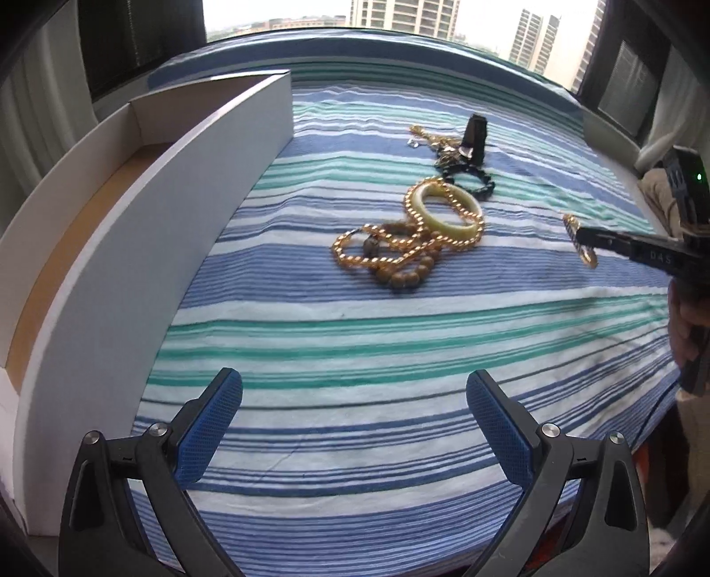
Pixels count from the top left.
What's the distance to the white cardboard box near 147,231 from the camera position? Measure in mm. Just the number.

139

How much distance separates the camera from the spot at pixel 321,355? Measure in mm. Just the number.

183

So how far away from us is the spot at pixel 250,507 in this picture? Measure in mm. Just the number.

125

checking depth order, the spot at pixel 512,486 or the spot at pixel 515,95 nearer the camera?

spot at pixel 512,486

Relative to the camera, is the spot at pixel 254,401 nearer than the spot at pixel 278,275? (yes/no)

Yes.

Please tell me the depth of the spot at pixel 374,290 as seen from the camera. Measure in mm. Just the number.

212

How far apart, point to point, are the spot at pixel 374,290 and the white cardboard box near 147,231? Measure in mm. Just the number.

173

Estimate the distance that separates the spot at pixel 512,486 and the spot at pixel 254,401. Measure in mm. Just the number.

194

